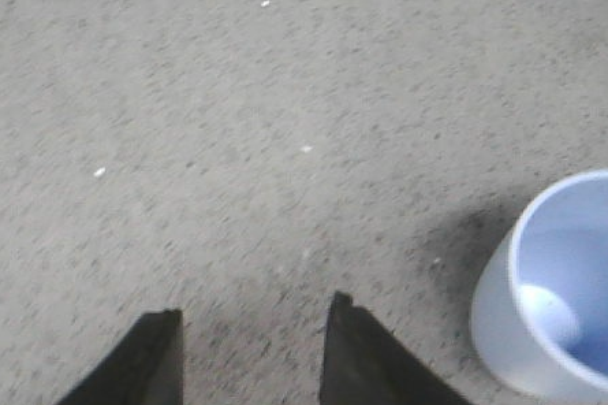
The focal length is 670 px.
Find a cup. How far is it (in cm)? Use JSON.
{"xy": [579, 303], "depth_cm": 30.7}
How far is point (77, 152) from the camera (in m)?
0.365
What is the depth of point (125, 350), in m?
0.099
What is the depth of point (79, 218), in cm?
35.0
